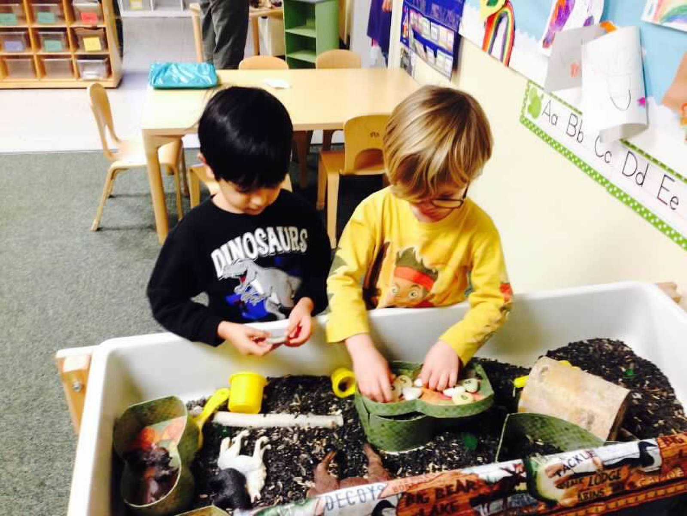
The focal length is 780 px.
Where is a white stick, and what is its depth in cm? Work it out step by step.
Pixel: (278, 419)
Opposite edges: (212, 419), (343, 421)
Span in pixels = sqrt((343 - 212)^2 + (421 - 419)^2) = 131 px
Actual span ≈ 20.8 cm
Depth = focal length * actual span / span in pixels = 780 * 20.8 / 131 = 123.8 cm
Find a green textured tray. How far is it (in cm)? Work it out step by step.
Pixel: (434, 408)
Opposite edges: (356, 394), (493, 393)
Span in pixels = sqrt((493 - 356)^2 + (394 - 393)^2) = 137 px
Actual span ≈ 21.2 cm
Depth = focal length * actual span / span in pixels = 780 * 21.2 / 137 = 120.7 cm
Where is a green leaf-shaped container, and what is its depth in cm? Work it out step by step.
Pixel: (415, 413)
Opposite edges: (363, 428), (493, 389)
Span in pixels = sqrt((493 - 363)^2 + (428 - 389)^2) = 136 px
Actual span ≈ 20.9 cm
Depth = focal length * actual span / span in pixels = 780 * 20.9 / 136 = 119.9 cm
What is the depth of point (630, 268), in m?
1.624
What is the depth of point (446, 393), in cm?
124.3
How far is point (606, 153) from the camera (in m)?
1.647
